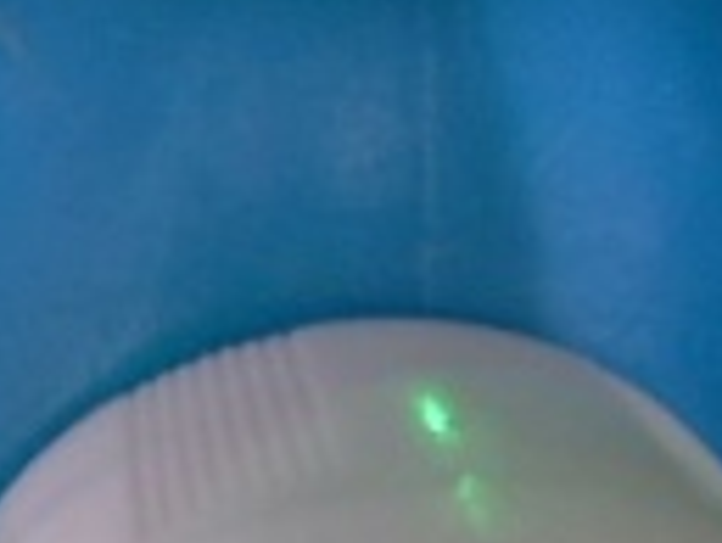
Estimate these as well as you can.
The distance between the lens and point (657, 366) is 0.083 meters.
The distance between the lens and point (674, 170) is 0.084 meters.
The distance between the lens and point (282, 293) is 0.074 meters.
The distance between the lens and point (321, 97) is 0.074 meters.
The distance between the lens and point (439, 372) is 0.072 meters.
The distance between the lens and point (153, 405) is 0.070 meters.
